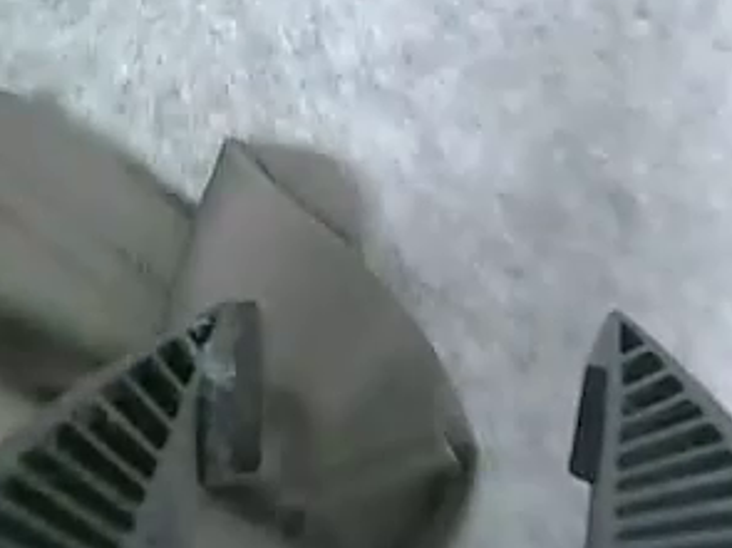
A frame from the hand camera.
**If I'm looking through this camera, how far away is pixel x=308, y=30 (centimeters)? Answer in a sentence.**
The camera sees pixel x=308, y=30 at a depth of 21.9 cm.

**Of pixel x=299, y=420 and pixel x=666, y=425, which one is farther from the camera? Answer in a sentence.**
Between pixel x=299, y=420 and pixel x=666, y=425, the one that lies farther from the camera is pixel x=299, y=420.

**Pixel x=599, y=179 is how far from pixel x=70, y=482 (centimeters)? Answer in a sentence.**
Between pixel x=70, y=482 and pixel x=599, y=179, the distance is 17.1 cm.

